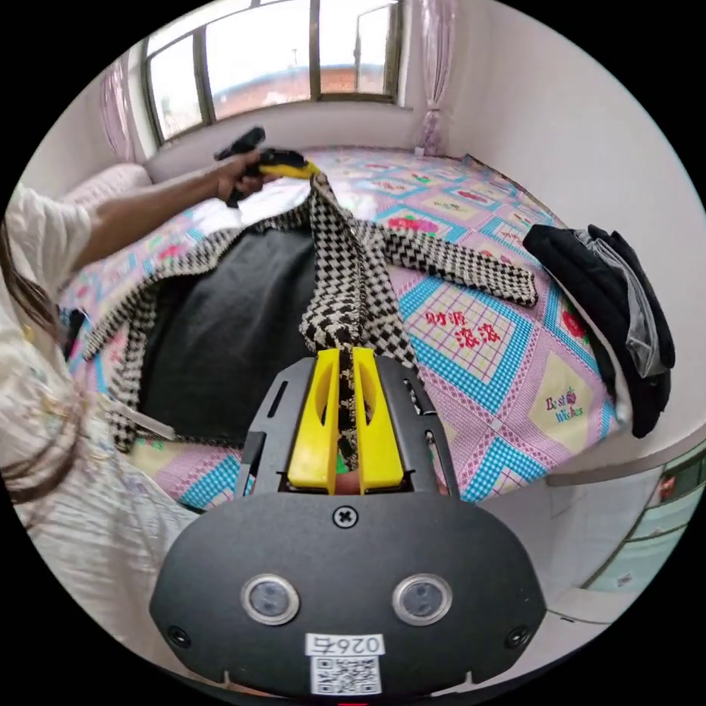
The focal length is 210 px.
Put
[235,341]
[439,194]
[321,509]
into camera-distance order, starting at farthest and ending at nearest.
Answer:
[439,194]
[235,341]
[321,509]

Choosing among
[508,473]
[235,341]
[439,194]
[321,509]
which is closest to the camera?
[321,509]

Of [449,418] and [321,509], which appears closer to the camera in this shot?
[321,509]

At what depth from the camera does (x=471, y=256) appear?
46.2 centimetres

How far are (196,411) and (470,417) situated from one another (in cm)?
43.1

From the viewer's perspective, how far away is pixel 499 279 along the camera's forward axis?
0.432 m

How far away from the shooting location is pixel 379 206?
2.020ft

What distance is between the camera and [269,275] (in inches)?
16.47

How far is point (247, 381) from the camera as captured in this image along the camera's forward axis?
1.008 feet

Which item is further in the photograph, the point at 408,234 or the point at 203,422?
the point at 408,234

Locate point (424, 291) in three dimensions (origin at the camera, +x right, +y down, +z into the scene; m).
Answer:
(0.145, -0.125, 0.407)

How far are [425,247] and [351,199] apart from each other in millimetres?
396

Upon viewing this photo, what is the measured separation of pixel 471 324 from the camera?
36.9 centimetres

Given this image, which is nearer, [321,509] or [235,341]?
[321,509]

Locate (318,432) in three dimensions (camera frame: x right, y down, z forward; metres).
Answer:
(-0.012, 0.029, 0.073)

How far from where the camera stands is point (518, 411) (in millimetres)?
292

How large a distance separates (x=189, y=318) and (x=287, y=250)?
0.270 m

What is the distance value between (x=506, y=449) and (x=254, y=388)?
0.406 m

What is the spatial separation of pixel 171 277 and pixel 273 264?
0.811ft

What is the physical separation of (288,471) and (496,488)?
33.3 centimetres

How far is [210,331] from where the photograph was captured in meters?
0.352

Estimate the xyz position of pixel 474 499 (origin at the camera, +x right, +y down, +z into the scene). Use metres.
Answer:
(0.174, 0.206, 0.232)

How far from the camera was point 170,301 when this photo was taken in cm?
37.1
